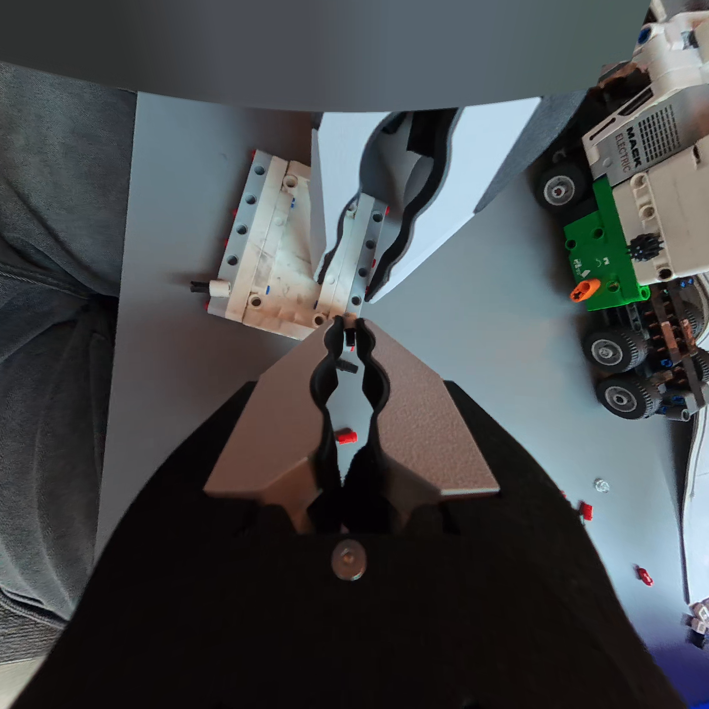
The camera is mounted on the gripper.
Depth reading at the spot at (452, 207), in centimetres? Round it.

13 cm

Give the depth of the spot at (13, 601) relative to the camera. In centimetres, please. Round it.

23 cm

Determine whether the spot at (253, 459) or the spot at (659, 466) is closer to the camera.

the spot at (253, 459)

Do you think the spot at (178, 366) or the spot at (296, 519) is closer to the camera?

the spot at (296, 519)

What's the z-distance of the spot at (367, 208) from the camera, in centimetres? Round it.

16 cm

